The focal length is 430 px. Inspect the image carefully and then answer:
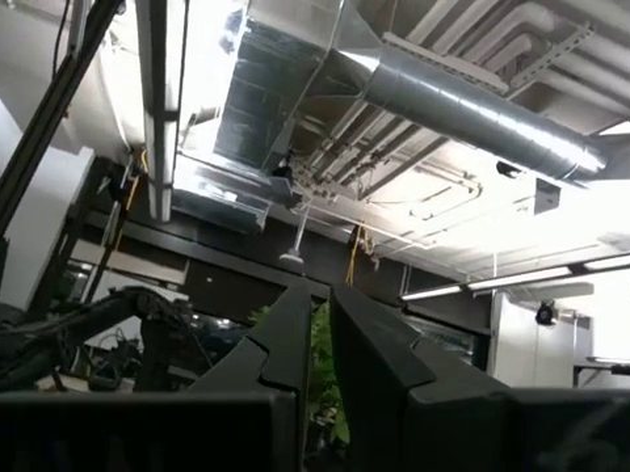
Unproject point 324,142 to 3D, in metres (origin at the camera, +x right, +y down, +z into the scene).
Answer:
(0.074, -0.752, 3.435)

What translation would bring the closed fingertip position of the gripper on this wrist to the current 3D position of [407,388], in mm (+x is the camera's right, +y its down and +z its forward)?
(10, 4, -48)

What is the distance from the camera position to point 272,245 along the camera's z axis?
5085mm

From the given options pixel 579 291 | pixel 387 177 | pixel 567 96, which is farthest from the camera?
pixel 579 291

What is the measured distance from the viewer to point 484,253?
447.0cm

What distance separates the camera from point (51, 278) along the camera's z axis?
3.670 m

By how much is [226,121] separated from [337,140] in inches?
35.98

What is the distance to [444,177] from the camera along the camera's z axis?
11.449 ft

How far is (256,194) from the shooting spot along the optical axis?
4.166 m

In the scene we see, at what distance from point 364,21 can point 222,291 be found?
11.237 feet

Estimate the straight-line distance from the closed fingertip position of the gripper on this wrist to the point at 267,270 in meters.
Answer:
4.935

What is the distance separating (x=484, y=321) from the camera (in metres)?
5.194

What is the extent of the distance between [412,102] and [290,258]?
308.3cm

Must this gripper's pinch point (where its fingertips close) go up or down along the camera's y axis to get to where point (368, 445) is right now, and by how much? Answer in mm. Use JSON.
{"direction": "down", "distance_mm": 21}

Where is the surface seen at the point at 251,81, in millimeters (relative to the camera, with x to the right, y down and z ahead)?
(-380, -915, 2511)

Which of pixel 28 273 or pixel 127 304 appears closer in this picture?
pixel 127 304

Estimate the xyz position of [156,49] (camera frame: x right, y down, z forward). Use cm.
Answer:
(-80.6, -95.3, 211.7)

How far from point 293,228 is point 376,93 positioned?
3.085 metres

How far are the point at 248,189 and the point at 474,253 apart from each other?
240.4 cm

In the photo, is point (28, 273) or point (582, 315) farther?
point (582, 315)

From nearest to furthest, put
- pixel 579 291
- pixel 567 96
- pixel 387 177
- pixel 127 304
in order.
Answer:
pixel 127 304, pixel 567 96, pixel 387 177, pixel 579 291

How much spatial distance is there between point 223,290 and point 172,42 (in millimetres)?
3176

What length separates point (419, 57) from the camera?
234.2 cm

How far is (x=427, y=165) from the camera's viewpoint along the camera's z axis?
3.441m

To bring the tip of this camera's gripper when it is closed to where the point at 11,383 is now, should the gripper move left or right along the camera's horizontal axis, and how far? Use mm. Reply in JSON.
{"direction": "left", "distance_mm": 369}

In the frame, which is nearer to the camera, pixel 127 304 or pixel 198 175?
pixel 127 304

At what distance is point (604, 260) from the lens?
3205 millimetres
